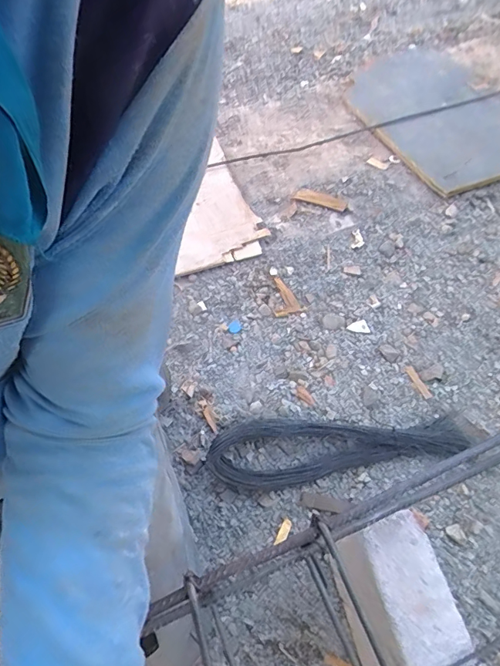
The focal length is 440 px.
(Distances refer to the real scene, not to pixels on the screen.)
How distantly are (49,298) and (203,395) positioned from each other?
625mm

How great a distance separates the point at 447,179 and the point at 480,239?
186 millimetres

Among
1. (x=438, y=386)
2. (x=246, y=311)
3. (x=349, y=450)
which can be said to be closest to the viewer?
(x=349, y=450)

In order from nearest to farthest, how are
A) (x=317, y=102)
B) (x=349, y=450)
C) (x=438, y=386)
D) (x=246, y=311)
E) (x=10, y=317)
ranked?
(x=10, y=317)
(x=349, y=450)
(x=438, y=386)
(x=246, y=311)
(x=317, y=102)

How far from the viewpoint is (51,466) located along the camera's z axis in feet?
0.85

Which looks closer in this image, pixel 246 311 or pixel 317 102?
pixel 246 311

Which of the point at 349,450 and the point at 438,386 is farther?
the point at 438,386

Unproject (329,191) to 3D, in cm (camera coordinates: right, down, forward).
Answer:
(19.9, -35.3, 110.7)

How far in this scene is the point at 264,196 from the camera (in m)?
1.09

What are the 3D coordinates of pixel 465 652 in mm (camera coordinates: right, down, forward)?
(209, 310, 431)

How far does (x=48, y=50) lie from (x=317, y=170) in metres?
1.07

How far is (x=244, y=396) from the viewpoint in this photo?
31.78 inches

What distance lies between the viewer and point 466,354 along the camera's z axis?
2.786 feet

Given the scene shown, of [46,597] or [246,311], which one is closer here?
[46,597]

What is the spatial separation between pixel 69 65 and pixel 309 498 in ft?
2.22

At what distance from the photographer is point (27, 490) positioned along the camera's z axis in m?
0.26

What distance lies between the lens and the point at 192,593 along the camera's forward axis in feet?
1.18

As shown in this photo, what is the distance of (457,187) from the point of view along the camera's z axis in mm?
1083

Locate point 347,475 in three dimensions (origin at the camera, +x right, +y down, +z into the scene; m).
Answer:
(0.160, 0.234, 0.726)

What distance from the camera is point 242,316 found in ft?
2.97

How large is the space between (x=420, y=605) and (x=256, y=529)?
0.28 metres

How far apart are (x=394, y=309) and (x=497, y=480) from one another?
0.36 metres

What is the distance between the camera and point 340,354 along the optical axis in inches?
33.29
